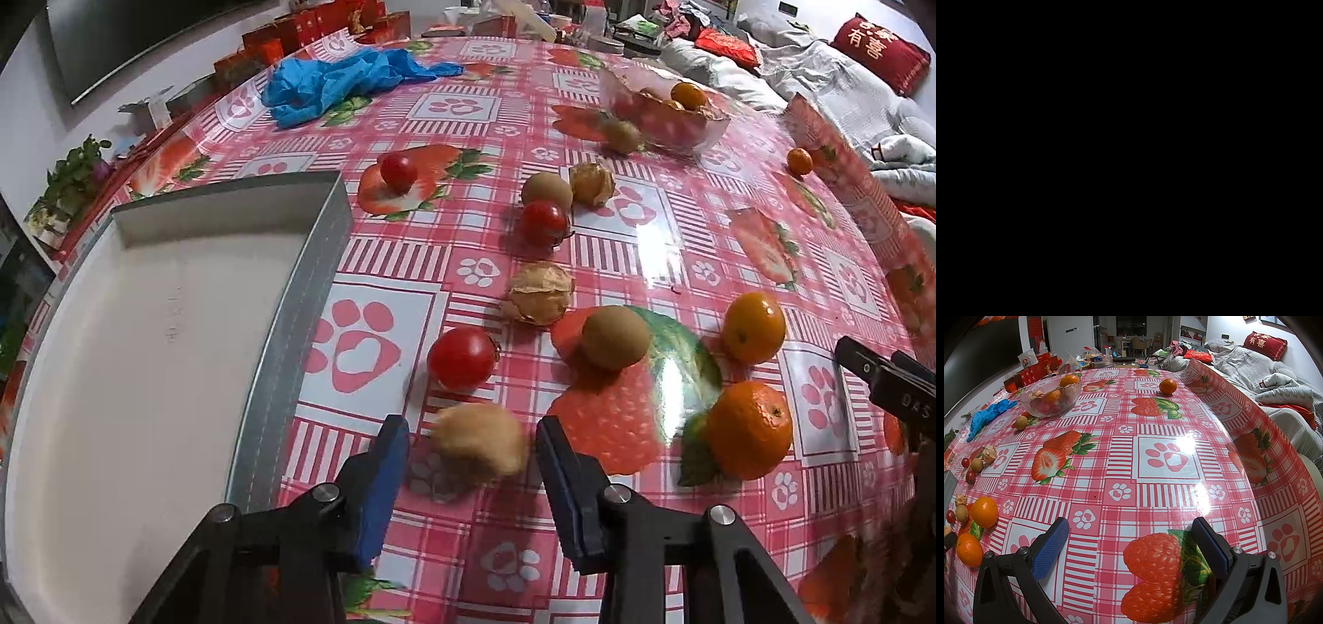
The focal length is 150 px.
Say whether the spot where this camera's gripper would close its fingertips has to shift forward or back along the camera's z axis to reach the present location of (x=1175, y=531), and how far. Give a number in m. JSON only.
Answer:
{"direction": "back", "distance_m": 0.020}

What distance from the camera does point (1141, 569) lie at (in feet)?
0.30

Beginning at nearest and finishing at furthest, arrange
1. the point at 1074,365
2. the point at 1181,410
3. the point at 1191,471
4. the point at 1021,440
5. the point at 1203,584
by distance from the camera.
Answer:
the point at 1203,584
the point at 1191,471
the point at 1021,440
the point at 1181,410
the point at 1074,365

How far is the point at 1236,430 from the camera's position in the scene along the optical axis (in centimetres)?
17.7

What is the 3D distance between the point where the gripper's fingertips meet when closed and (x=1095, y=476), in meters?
0.05

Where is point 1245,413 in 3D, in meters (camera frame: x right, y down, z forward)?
(0.190, -0.105, 0.165)

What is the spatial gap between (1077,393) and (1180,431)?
189 mm

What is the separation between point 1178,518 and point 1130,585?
0.222 ft

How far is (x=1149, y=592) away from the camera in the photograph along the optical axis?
81 millimetres

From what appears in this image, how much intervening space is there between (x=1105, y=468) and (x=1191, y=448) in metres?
0.11

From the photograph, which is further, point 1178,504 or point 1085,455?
point 1085,455

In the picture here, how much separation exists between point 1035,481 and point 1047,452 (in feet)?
0.15

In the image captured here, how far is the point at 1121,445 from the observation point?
16.8 cm

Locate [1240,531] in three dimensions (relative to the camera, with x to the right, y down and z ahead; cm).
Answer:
(10.5, 5.1, 10.2)

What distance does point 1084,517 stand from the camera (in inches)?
4.65

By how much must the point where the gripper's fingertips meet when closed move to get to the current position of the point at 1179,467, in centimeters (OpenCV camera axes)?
(5.2, -4.8, 2.0)

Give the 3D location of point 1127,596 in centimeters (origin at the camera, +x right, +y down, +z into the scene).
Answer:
(-0.1, 8.6, 8.0)

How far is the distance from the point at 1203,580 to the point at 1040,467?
20.0 centimetres

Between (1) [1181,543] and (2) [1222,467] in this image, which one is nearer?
(1) [1181,543]

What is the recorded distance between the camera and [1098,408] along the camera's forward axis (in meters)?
0.23

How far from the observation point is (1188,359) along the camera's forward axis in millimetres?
1324

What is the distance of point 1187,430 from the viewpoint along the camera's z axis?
18.8cm

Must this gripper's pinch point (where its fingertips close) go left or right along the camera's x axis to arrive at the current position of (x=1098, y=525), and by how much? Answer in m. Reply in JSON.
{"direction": "left", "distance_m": 0.027}

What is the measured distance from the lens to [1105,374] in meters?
0.38

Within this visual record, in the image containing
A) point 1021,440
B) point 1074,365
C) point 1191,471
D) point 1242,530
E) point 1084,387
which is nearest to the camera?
point 1242,530

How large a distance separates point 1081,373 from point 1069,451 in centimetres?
40.7
